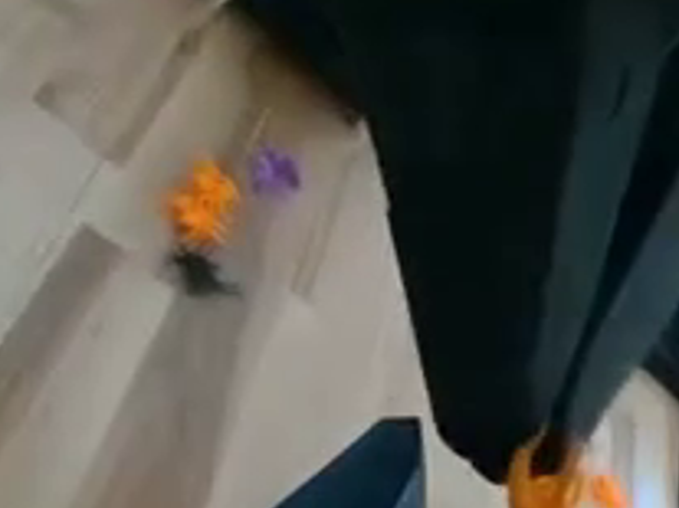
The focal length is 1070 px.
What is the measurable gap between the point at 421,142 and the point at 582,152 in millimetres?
23

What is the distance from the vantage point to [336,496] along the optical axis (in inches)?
3.32

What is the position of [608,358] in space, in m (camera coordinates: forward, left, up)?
(0.117, -0.030, -0.012)

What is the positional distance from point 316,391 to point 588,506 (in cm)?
18.3

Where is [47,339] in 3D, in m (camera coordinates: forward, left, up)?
(0.375, 0.097, -0.029)

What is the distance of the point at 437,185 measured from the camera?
0.129m

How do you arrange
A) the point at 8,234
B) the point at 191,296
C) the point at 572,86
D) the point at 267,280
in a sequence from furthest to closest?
the point at 267,280, the point at 191,296, the point at 8,234, the point at 572,86

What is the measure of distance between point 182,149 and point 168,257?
68 mm

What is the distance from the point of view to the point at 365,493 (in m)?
0.085

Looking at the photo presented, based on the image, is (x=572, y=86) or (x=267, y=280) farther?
(x=267, y=280)

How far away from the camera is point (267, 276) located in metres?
0.475

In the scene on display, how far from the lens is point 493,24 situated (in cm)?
13.7

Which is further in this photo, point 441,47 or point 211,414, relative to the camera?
point 211,414

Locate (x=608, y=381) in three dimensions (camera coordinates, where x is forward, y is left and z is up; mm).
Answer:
(116, -30, -14)

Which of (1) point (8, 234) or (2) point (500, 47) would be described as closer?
(2) point (500, 47)

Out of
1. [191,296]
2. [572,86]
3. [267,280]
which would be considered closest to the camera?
[572,86]

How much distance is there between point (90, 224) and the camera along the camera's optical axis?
0.421 m

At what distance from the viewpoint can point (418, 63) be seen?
142 millimetres

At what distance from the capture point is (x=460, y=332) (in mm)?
116

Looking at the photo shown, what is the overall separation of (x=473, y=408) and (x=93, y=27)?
41.9 centimetres

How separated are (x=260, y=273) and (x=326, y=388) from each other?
0.193ft

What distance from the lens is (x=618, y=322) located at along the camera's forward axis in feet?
0.392

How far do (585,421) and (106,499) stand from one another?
0.881 feet
